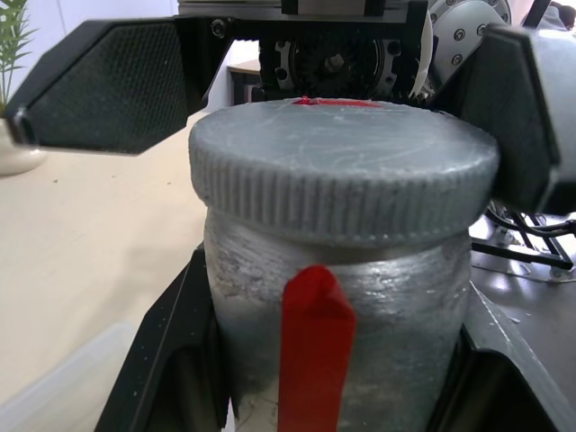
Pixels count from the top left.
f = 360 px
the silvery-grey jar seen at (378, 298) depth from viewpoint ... 5.5 cm.
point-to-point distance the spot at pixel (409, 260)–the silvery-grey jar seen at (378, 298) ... 0.8 cm.
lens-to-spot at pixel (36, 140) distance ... 6.8 cm.
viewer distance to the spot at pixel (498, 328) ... 6.2 cm.
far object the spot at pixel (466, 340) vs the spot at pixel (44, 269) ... The spot at pixel (44, 269).
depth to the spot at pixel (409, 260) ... 5.5 cm.
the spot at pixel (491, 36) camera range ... 6.5 cm.
